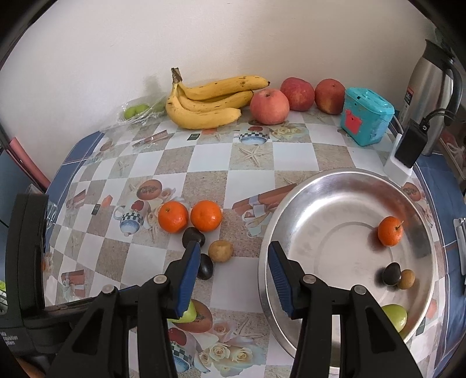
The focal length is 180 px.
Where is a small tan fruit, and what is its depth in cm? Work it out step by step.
Position in the image: (220, 249)
Endpoints: (208, 251), (232, 251)
Size in pixels = 232 - 208 = 24 px
Physical size: about 2.6 cm
Depth = focal length * physical size / size in pixels = 180 * 2.6 / 24 = 19.5 cm
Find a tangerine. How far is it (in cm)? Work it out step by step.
Position in the image: (206, 213)
Endpoints: (196, 228), (215, 203)
Size in pixels = sqrt((215 - 196)^2 + (228 - 203)^2) = 31 px
Physical size: about 3.5 cm
Depth = focal length * physical size / size in pixels = 180 * 3.5 / 31 = 20.3 cm
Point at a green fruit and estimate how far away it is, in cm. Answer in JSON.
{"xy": [188, 317], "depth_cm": 15.0}
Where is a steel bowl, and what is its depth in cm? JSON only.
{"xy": [326, 222], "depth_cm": 19.1}
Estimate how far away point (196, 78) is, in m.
0.363
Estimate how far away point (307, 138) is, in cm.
27.1
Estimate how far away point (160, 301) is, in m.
0.063
